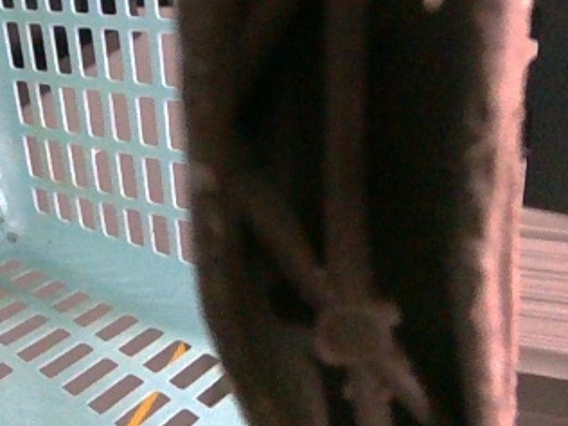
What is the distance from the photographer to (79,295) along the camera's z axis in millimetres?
340

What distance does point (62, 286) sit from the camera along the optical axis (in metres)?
0.346

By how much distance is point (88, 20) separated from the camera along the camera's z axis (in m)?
0.298

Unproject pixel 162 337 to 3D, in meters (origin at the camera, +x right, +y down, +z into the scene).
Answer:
(-0.053, 0.054, 0.312)

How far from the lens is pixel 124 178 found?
0.343 metres

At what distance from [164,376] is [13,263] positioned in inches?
4.77

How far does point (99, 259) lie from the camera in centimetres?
34.3

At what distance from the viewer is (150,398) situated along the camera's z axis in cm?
27.8

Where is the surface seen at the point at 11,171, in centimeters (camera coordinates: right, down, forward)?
(-13.8, -2.1, 35.9)

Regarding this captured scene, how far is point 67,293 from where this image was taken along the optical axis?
340 millimetres

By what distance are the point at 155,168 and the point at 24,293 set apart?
91 mm

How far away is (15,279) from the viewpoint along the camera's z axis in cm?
34.9

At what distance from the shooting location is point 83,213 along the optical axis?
1.118 feet

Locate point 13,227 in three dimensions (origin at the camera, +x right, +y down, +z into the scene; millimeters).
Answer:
(-141, 7, 369)

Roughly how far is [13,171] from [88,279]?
7.0cm
